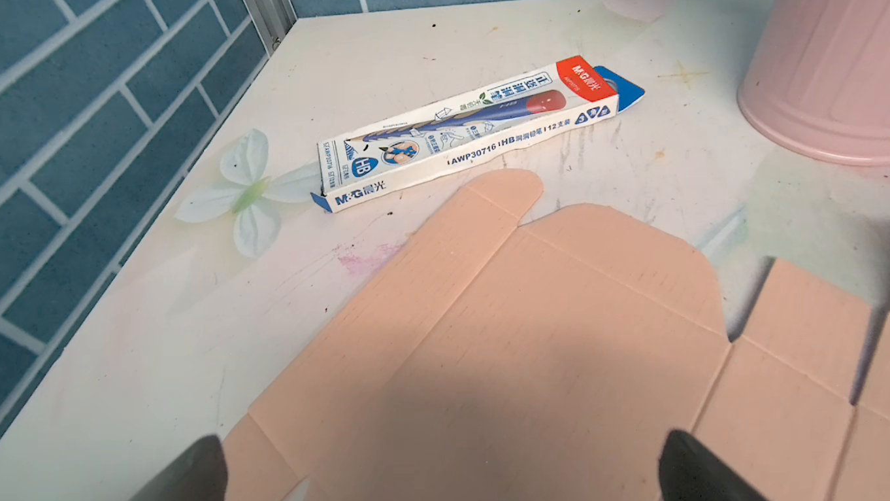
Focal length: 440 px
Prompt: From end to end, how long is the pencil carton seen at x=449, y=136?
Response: around 0.204 m

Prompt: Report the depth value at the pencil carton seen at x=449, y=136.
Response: around 0.270 m

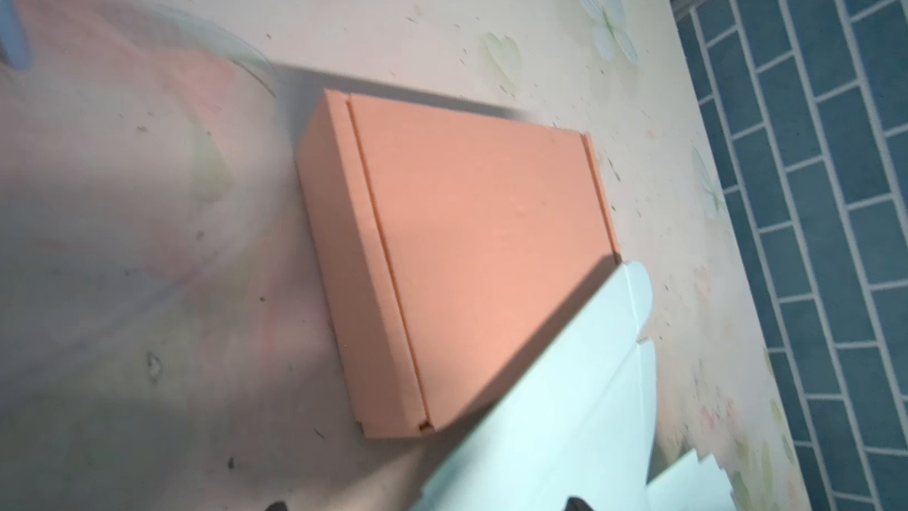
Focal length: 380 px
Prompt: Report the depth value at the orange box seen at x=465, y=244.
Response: around 0.138 m

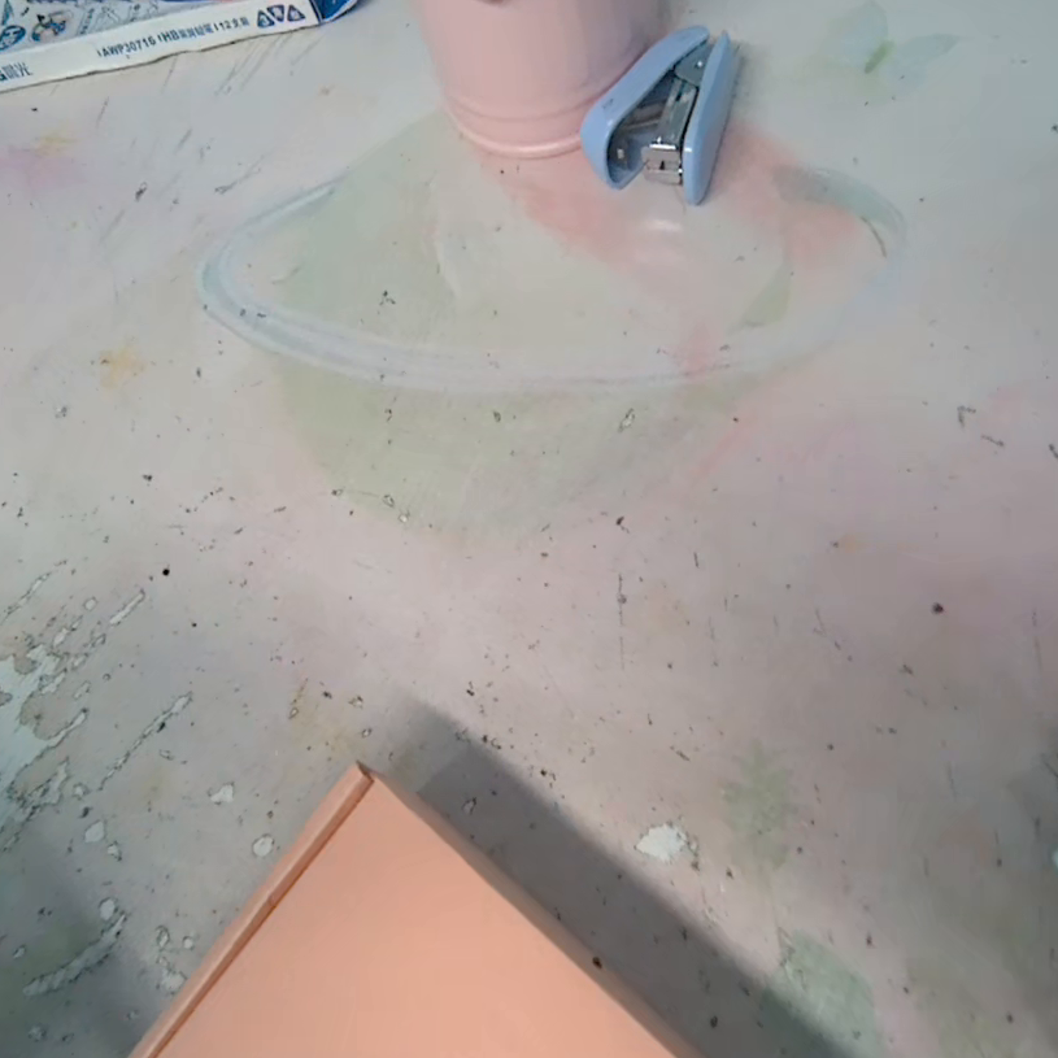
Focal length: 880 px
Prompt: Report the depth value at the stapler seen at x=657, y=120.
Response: around 0.318 m

